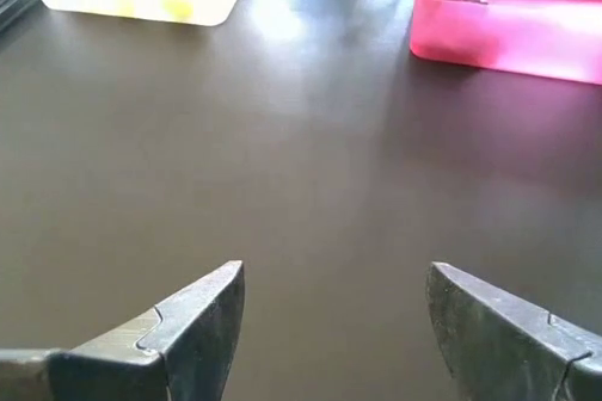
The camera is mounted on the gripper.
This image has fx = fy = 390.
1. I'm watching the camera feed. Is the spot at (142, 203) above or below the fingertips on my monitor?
above
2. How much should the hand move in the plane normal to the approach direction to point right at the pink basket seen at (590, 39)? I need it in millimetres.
right 258, up 88
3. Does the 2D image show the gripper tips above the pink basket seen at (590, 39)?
no
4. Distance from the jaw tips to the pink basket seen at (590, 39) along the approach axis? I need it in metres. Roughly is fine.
0.28
